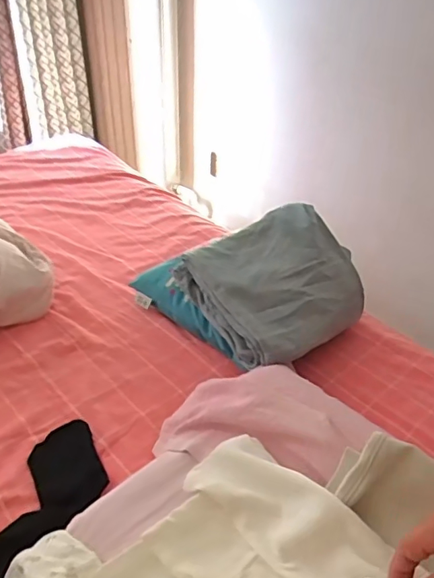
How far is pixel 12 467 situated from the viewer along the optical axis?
2.450 ft

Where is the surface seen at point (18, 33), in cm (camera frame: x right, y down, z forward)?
(-75.8, -99.1, 203.2)

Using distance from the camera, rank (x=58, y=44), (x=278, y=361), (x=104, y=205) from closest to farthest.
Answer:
1. (x=278, y=361)
2. (x=104, y=205)
3. (x=58, y=44)

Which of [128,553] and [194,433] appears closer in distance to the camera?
[128,553]

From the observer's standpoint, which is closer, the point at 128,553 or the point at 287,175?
the point at 128,553

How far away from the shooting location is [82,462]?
2.426 ft

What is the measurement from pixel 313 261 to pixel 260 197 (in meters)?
1.10

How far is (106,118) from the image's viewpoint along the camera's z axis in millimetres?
2524

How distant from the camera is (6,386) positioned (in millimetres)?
883

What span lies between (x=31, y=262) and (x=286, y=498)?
0.72 m

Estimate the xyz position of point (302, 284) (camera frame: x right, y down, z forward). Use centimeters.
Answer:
(15.2, -0.7, 87.1)

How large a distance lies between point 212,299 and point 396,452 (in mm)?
419

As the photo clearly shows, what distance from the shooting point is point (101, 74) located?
2.41 metres

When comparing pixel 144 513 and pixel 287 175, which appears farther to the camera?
pixel 287 175

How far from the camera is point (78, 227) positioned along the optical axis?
1.35 meters

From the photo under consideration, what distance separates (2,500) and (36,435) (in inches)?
4.25

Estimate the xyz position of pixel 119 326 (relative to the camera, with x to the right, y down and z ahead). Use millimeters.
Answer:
(-185, 71, 1002)

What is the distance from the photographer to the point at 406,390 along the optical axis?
2.821 feet

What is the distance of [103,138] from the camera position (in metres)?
2.59

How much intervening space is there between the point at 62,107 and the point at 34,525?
205.8cm

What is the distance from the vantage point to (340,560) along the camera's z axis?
1.611 ft

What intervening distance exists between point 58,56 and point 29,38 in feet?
0.70

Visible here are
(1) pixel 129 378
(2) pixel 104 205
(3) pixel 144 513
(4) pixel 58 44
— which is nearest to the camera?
(3) pixel 144 513
